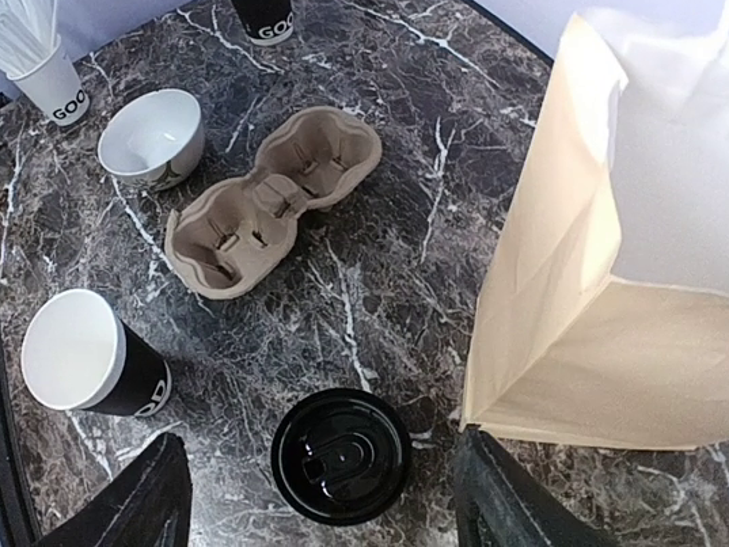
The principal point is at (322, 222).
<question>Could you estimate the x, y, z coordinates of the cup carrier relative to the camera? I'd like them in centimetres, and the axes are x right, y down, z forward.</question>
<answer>(-4.0, -1.8, 39.3)</answer>
